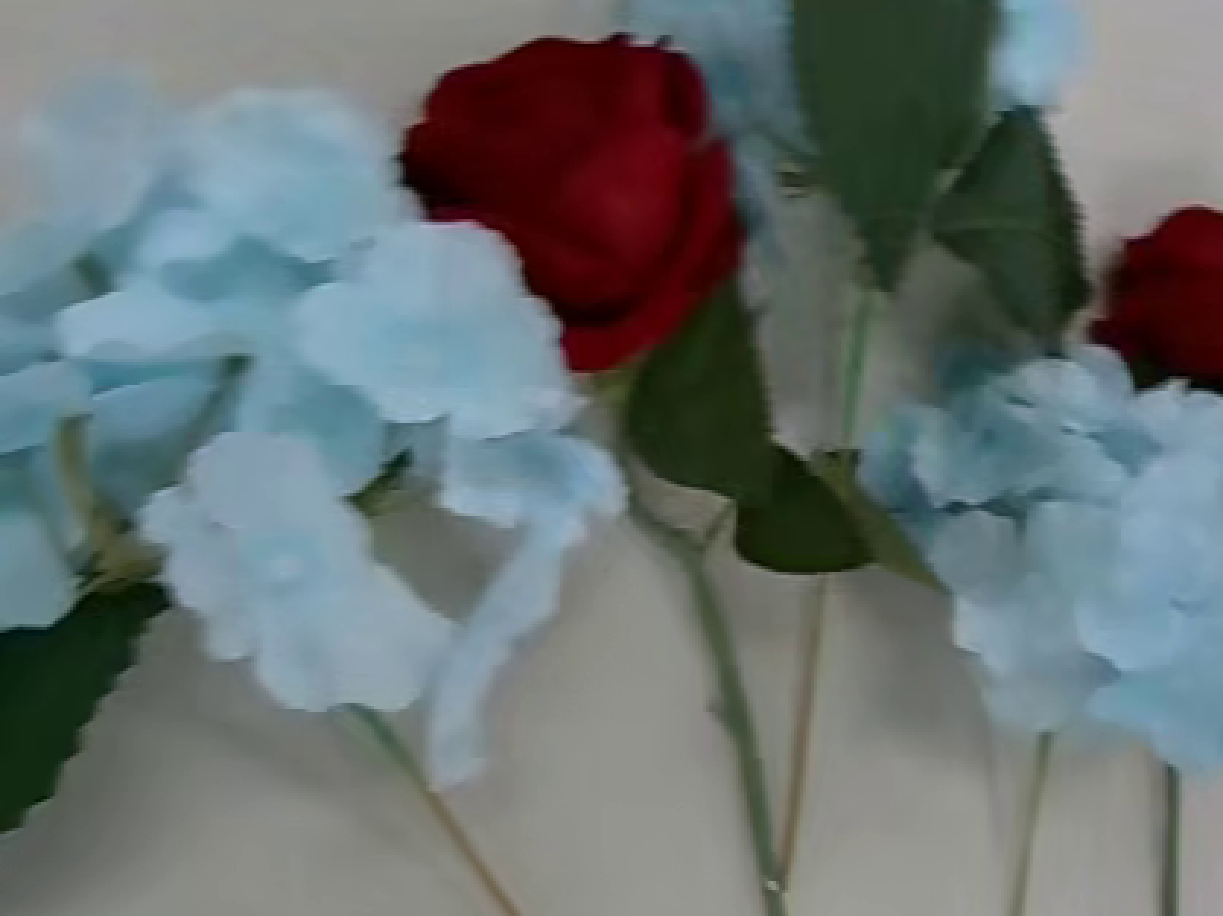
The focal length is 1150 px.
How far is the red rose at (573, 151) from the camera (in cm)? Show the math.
Real size ≈ 7.5 cm
Edges: (492, 63), (708, 296)
Size in pixels = sqrt((708 - 492)^2 + (296 - 63)^2) = 318 px
Depth = focal length * real size / size in pixels = 1150 * 7.5 / 318 = 27.1 cm
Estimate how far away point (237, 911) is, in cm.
28.7
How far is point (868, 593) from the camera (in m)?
0.396
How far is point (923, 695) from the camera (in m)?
0.414
